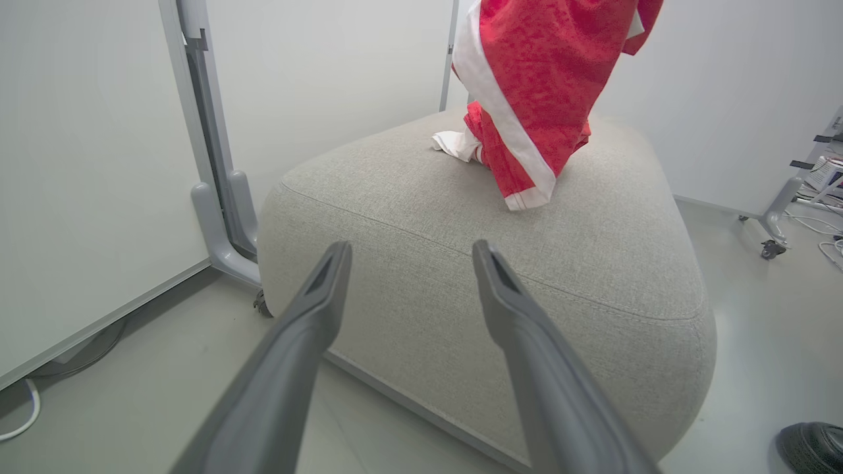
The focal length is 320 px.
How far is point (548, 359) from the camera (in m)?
0.061
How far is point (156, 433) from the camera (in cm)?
45.0
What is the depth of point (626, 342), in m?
0.267
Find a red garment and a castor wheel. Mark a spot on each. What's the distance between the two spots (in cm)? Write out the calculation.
Red garment: pixel (540, 47), depth ≈ 25.0 cm
Castor wheel: pixel (774, 249), depth ≈ 105.7 cm
Difference across the image ≈ 114.2 cm
Depth difference = 105.7 − 25.0 = 80.7 cm
Total distance = √(difference across the image² + depth difference²) = √(114.2² + 80.7²) = 139.8 cm
